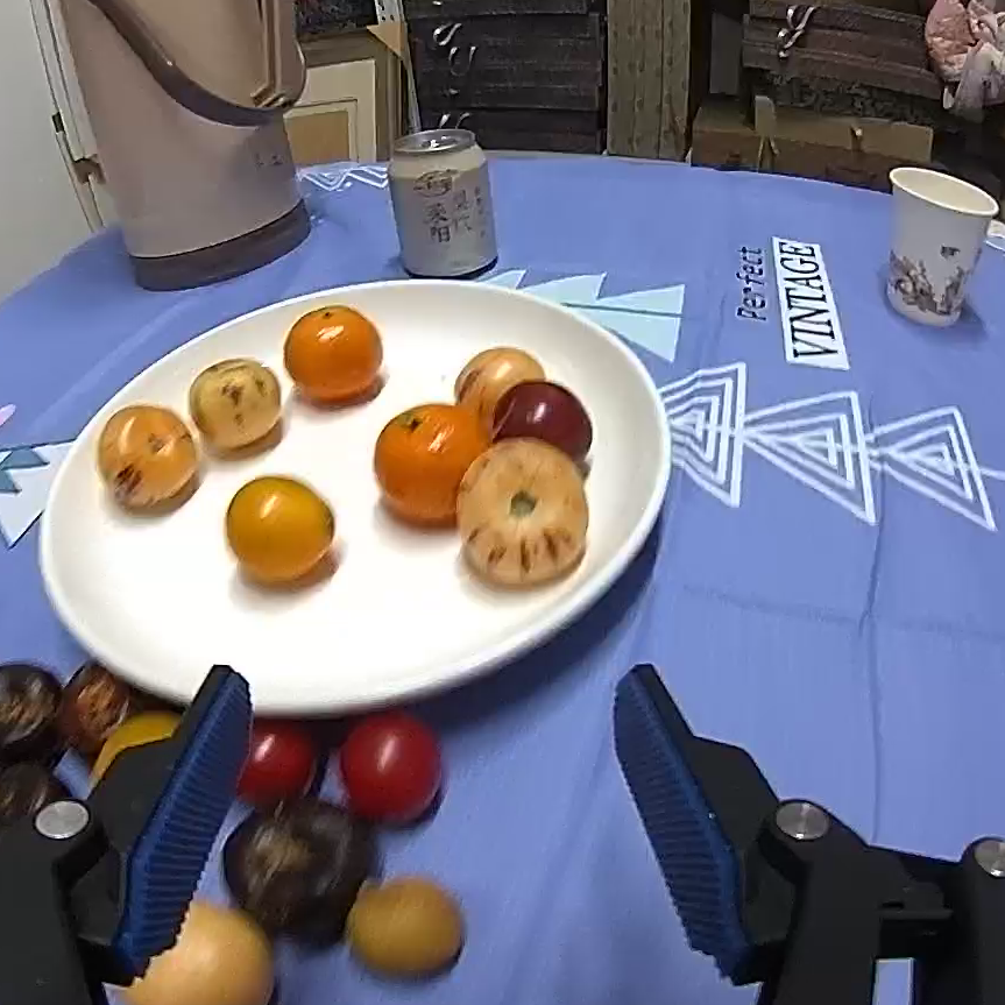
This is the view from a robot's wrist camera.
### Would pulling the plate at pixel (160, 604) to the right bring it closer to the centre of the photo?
yes

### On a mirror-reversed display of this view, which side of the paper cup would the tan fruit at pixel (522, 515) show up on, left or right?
right

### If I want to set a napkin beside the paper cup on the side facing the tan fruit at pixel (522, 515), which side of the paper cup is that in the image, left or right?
left

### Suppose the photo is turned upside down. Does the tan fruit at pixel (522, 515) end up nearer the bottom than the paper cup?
no

